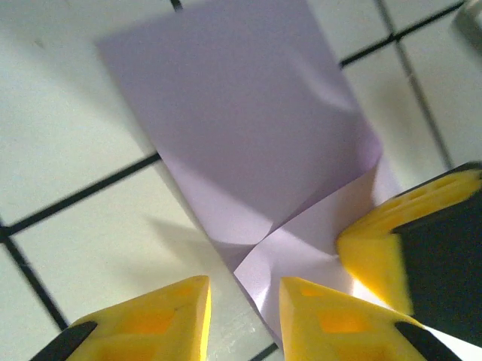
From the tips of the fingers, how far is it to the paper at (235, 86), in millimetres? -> 85 mm.
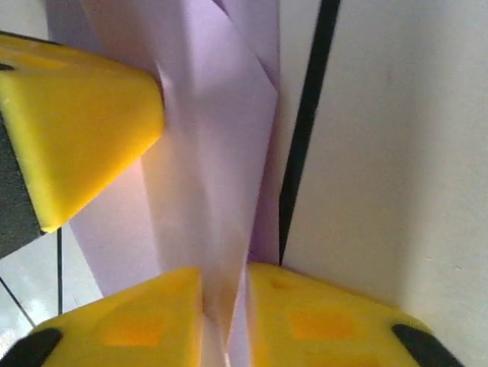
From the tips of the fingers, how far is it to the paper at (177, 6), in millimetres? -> 66 mm.
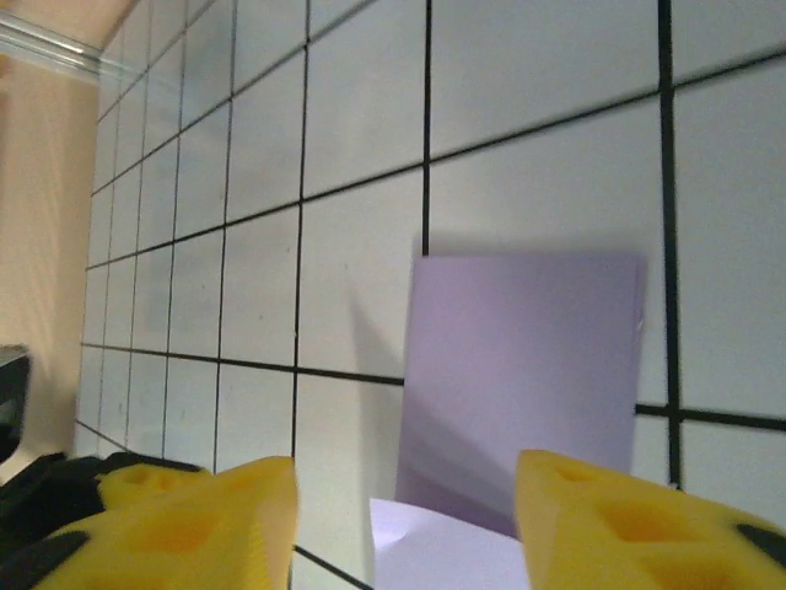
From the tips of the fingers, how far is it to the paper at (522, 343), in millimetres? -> 102 mm.
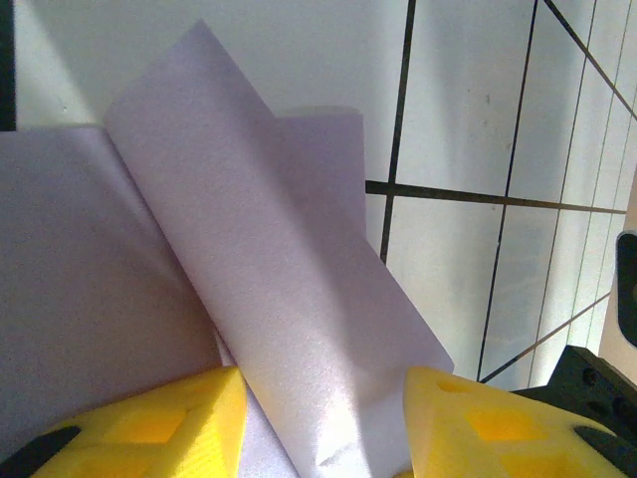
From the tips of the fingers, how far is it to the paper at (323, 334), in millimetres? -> 16 mm.
